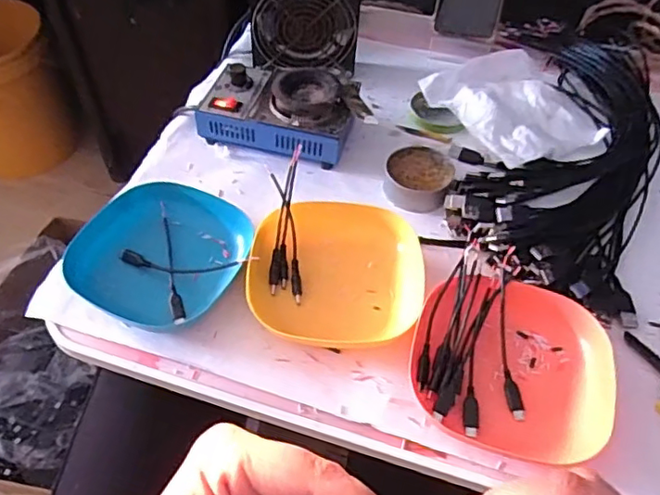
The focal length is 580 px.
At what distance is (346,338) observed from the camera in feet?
1.51

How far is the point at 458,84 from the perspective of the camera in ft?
2.10

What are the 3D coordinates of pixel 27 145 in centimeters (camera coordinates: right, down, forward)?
(-68.0, -23.0, 126.2)

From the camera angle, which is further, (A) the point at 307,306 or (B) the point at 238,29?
(B) the point at 238,29

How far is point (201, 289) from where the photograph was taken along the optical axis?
476 mm

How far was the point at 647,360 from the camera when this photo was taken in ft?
1.50

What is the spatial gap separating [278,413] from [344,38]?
0.43m

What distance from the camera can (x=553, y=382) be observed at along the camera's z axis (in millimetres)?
440

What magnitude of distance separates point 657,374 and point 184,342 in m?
0.36

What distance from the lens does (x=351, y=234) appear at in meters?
0.51

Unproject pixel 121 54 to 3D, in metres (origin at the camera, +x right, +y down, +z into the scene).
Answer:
(-0.350, -0.325, 0.952)

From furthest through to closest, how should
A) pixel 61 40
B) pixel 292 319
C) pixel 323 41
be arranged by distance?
pixel 61 40
pixel 323 41
pixel 292 319

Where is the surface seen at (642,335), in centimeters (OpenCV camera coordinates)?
(24.6, 6.9, 46.8)

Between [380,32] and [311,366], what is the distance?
0.52 meters

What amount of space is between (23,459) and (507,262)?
619 millimetres

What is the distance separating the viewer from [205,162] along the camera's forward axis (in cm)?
58.4

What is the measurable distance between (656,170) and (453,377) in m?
0.34

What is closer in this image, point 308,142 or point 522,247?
point 522,247

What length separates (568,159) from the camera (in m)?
0.59

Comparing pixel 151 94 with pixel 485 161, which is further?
pixel 151 94

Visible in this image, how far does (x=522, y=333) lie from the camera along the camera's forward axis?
0.46 metres

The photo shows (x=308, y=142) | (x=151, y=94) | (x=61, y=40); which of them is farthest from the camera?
(x=61, y=40)

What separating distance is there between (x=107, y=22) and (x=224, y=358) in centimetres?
78.8
